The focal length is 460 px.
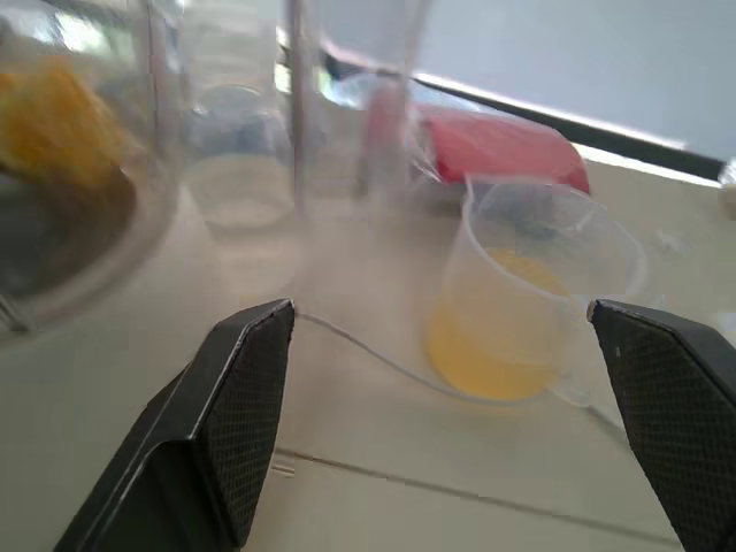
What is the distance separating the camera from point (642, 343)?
8.1 centimetres

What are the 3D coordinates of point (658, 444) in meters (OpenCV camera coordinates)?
(0.049, 0.028, 0.075)

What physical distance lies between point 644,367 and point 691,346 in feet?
0.040

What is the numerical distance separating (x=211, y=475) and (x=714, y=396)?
0.232 ft

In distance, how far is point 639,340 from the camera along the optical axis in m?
0.081

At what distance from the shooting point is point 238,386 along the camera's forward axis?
68 mm

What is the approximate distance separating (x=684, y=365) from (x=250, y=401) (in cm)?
6.7

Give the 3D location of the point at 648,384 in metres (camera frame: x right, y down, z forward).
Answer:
(0.050, 0.019, 0.078)

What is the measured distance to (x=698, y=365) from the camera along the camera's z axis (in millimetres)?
66

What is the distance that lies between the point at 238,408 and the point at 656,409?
69 mm

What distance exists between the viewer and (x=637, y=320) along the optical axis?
0.083m

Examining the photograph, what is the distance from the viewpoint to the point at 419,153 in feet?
1.194

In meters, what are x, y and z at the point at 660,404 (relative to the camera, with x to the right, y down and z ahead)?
(0.049, 0.022, 0.075)

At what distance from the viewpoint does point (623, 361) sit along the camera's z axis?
8.8 cm

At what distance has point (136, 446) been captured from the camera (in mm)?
56

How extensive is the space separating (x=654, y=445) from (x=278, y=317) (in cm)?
7.0

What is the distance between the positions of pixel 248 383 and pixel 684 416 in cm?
6.7

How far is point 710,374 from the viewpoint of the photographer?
0.210ft
